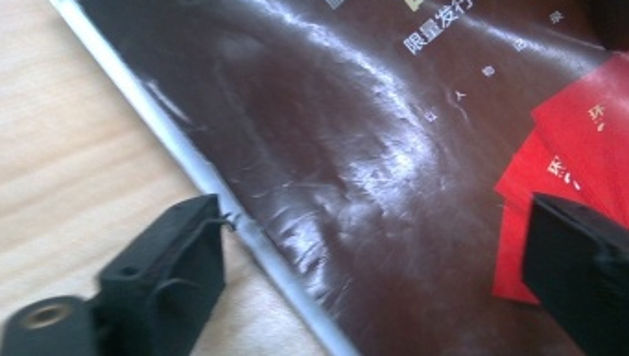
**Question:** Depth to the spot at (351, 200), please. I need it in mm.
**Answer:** 102 mm, roughly.

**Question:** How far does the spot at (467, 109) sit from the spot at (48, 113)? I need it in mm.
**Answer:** Just about 136 mm.

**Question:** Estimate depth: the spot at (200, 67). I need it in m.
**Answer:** I'd say 0.121 m.

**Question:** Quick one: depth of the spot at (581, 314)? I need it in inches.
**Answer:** It's about 2.7 in away.

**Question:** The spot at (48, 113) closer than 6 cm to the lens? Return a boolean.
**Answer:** False

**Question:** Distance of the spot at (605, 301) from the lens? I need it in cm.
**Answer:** I'd say 6.4 cm.

